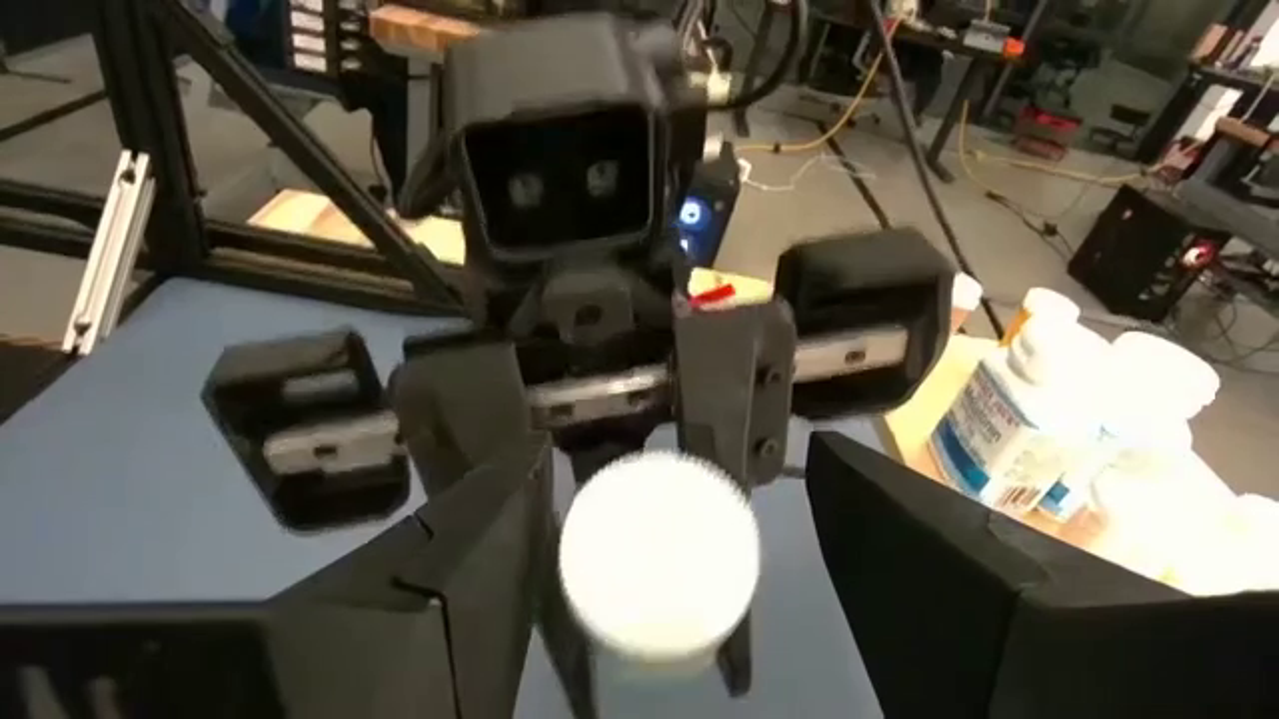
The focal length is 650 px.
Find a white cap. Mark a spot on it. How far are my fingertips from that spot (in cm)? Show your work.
Where the fingertips would meet: at (698, 466), depth ≈ 10.9 cm
White cap: at (660, 540), depth ≈ 8.4 cm
Forward = object depth − fingertip depth = 8.4 − 10.9 = -2.5 cm
Right of the fingertips ≈ -0.7 cm
Down from the fingertips ≈ 0.5 cm
Distance = √(forward² + right² + down²) = √((-2.5)² + (-0.7)² + 0.5²) = 2.6 cm
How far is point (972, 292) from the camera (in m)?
0.343
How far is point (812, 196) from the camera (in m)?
3.392
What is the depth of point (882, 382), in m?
0.191
